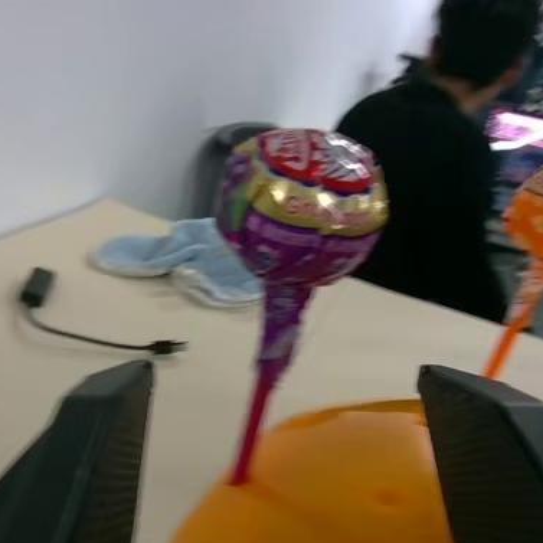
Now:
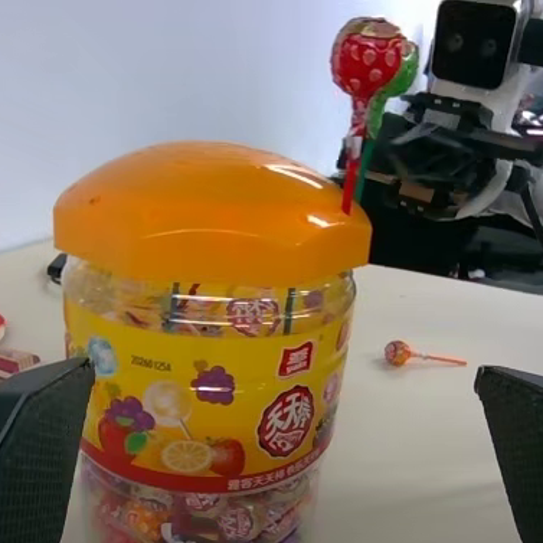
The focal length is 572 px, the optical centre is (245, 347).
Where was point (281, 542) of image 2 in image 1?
out of view
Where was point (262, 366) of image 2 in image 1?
out of view
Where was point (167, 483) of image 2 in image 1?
out of view
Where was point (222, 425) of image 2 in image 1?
out of view
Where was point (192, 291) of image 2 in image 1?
out of view
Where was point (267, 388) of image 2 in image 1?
out of view
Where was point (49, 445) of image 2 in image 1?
on the gripper
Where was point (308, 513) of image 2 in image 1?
out of view
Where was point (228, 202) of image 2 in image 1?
out of view
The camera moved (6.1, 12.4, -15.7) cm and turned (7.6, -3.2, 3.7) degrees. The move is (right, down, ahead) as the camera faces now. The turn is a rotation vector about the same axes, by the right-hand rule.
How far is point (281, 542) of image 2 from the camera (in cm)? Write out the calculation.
In image 1: out of view, so can't triangulate
Depth by eye ~ 28.5 cm
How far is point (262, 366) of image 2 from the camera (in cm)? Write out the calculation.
In image 1: out of view, so can't triangulate
Depth by eye ~ 22.4 cm
